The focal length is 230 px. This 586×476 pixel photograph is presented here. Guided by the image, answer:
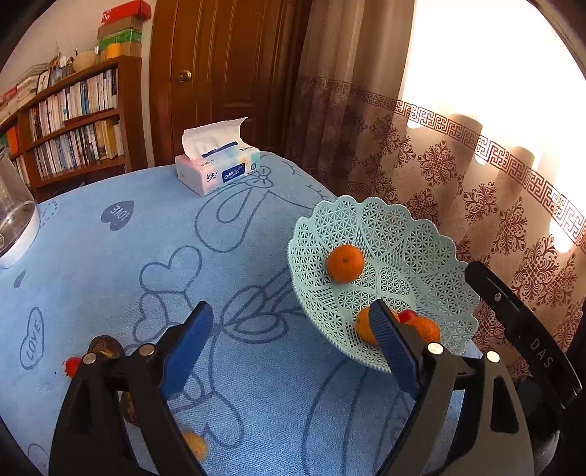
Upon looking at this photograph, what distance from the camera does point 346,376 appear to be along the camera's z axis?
166mm

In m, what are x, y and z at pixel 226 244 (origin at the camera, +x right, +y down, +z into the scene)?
(-0.076, 0.003, 0.262)

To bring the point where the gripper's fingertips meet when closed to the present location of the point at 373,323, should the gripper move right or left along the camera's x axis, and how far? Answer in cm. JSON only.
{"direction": "right", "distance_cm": 4.2}

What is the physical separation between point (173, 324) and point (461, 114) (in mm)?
760

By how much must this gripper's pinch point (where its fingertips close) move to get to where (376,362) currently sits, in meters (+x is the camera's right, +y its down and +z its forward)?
(0.062, 0.052, 0.007)

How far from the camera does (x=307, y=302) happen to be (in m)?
0.18

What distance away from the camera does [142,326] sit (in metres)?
0.17

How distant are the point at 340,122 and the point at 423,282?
0.75m

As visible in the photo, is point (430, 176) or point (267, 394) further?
point (430, 176)

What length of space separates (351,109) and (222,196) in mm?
717

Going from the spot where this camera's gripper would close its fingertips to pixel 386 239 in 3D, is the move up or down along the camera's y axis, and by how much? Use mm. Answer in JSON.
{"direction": "up", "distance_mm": 38}

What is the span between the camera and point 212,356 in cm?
16.5

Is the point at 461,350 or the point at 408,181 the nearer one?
the point at 461,350

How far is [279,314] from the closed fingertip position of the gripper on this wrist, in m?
0.08

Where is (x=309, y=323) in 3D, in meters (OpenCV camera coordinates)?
(0.017, 0.078, 0.203)

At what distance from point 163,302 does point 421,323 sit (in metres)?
0.24

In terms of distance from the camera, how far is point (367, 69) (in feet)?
2.10

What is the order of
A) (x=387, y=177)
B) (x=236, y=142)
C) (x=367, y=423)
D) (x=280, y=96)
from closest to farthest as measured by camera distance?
(x=367, y=423), (x=236, y=142), (x=387, y=177), (x=280, y=96)

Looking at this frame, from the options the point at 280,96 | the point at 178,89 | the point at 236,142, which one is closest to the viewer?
the point at 236,142

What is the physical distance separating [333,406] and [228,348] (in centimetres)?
10.1

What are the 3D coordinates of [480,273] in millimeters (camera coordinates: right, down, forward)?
(135, 23, 117)

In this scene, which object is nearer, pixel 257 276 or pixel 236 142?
pixel 257 276

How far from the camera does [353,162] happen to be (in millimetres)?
887

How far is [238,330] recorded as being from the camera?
0.19 meters

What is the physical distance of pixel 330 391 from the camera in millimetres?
154

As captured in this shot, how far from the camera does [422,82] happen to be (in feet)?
1.46

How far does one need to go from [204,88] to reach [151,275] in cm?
114.6
